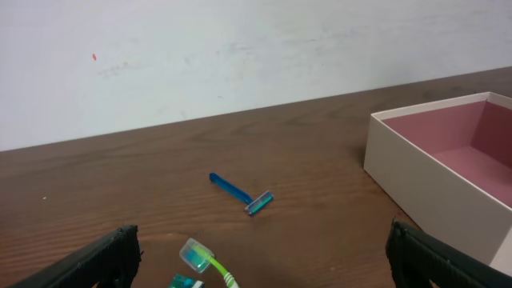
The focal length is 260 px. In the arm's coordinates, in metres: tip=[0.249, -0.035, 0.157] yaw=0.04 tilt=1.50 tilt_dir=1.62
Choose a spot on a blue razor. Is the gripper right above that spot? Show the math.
Blue razor: at (257, 204)
Spot straight below the gripper: below the picture
Offset right in the picture ≈ -0.013 m
Offset up in the picture ≈ 0.187 m
Picture right, in the arm's axes = (cos(yaw), sin(yaw)) = (cos(0.04), sin(0.04)) = (0.999, 0.040)
Picture up, in the arm's axes = (-sin(yaw), cos(yaw)) = (-0.040, 0.999)
Move = offset right · picture right + offset up · picture up = -0.013 · (0.999, 0.040) + 0.187 · (-0.040, 0.999) = (-0.020, 0.186) m
Goal = tip + move = (0.249, -0.035) + (-0.020, 0.186) = (0.229, 0.151) m
Distance to move = √((-0.020)² + 0.186²) = 0.187 m
Lined up (within 0.02 m)? 0.187 ≥ 0.02, so no
